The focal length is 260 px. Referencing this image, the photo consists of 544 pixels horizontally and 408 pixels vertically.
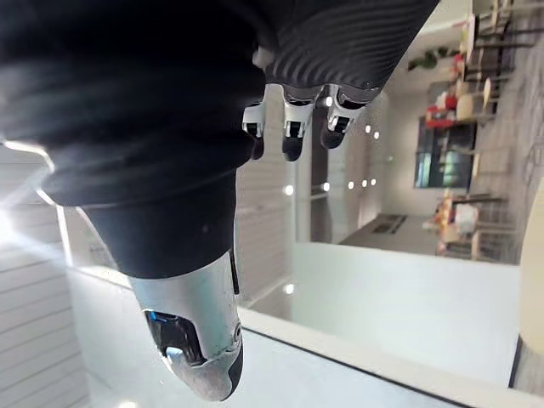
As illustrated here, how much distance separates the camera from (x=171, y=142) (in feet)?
0.16

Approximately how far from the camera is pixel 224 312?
2.65 inches

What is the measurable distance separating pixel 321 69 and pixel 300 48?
16mm

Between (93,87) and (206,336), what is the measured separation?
0.191 ft

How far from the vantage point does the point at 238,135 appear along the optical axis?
0.190 ft

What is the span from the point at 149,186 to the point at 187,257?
18mm

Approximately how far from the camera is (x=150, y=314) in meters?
0.06

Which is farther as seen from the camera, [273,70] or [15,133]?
[273,70]

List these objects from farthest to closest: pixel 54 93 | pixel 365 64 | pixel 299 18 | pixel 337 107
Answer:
pixel 337 107
pixel 365 64
pixel 299 18
pixel 54 93

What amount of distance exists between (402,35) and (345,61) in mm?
18

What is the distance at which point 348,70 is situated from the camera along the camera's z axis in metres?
0.09

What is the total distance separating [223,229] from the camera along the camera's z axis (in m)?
0.06

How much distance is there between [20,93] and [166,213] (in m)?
0.03

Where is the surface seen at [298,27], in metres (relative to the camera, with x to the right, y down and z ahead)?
(0.009, -0.050, 0.069)

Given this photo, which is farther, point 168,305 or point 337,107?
point 337,107

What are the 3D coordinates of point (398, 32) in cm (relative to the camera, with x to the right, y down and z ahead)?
(4.0, -5.5, 7.8)

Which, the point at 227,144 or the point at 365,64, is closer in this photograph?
the point at 227,144

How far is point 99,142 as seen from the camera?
1.82 inches

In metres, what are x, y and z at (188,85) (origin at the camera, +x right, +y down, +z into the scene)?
(-0.014, -0.024, 0.048)

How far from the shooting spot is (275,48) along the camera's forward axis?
72 mm

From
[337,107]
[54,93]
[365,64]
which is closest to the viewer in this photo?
[54,93]

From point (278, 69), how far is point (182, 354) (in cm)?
9.1

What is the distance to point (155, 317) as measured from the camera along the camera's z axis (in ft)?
0.20
